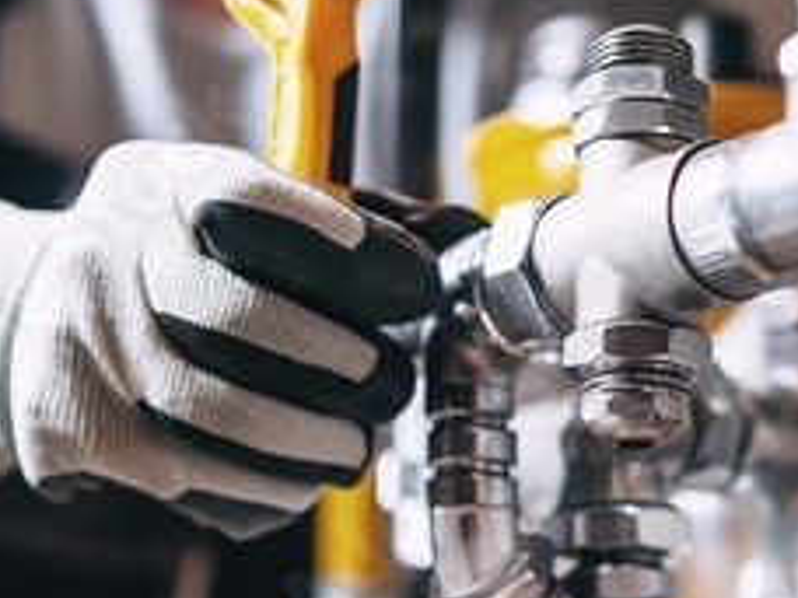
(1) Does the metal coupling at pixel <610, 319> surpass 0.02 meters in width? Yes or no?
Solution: yes
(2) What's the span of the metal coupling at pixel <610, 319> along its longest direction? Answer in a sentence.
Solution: The span of the metal coupling at pixel <610, 319> along its longest direction is 0.11 meters.
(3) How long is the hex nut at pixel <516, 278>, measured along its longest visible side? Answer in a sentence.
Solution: The length of the hex nut at pixel <516, 278> is about 0.04 meters.
